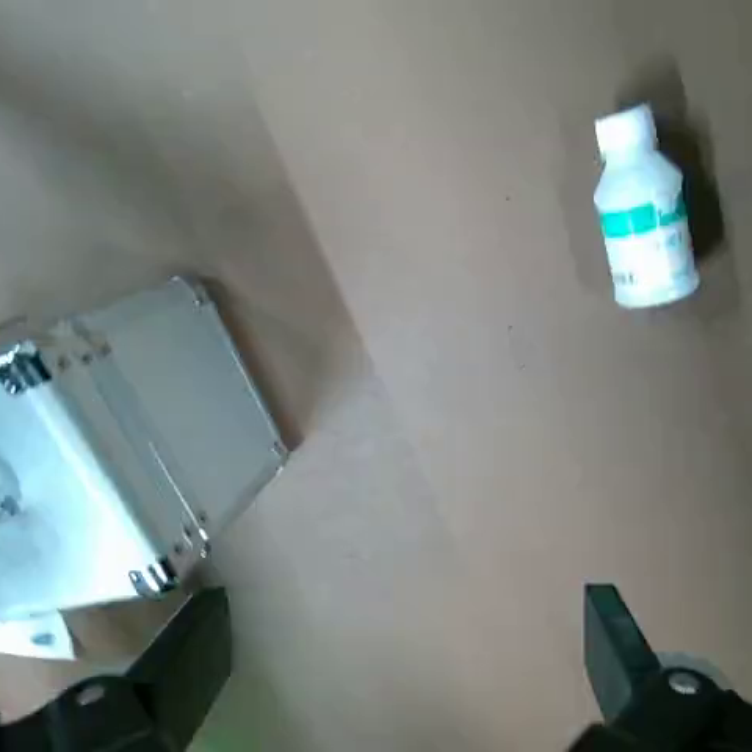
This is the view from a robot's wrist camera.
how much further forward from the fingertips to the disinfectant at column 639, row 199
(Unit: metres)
Estimated 0.169 metres.
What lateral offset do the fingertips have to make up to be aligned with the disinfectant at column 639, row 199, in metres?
For the disinfectant at column 639, row 199: 0.107 metres to the right.
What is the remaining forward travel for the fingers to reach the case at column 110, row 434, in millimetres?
Approx. 171 millimetres.
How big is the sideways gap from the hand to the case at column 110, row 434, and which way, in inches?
Looks like 6.8 inches to the left.
